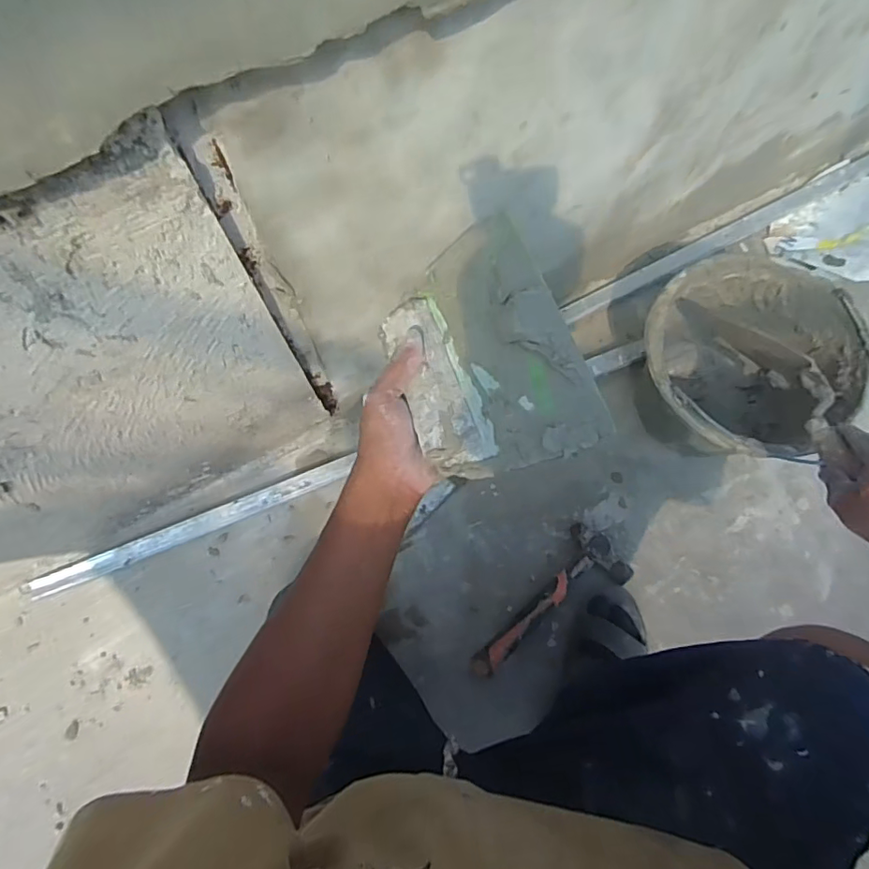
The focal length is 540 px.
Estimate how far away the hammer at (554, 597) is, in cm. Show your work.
Edges: (470, 667), (625, 562)
True size across the line of sight ≈ 27.6 cm
Apparent size = √((625 - 470)² + (667 - 562)²) = 187 px
Distance from the camera = focal length × true size / apparent size = 540 × 27.6 / 187 = 79.7 cm
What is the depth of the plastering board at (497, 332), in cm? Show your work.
Edges: (469, 226), (582, 451)
True size across the line of sight ≈ 19.4 cm
Apparent size = √((582 - 469)² + (451 - 226)²) = 252 px
Distance from the camera = focal length × true size / apparent size = 540 × 19.4 / 252 = 41.6 cm
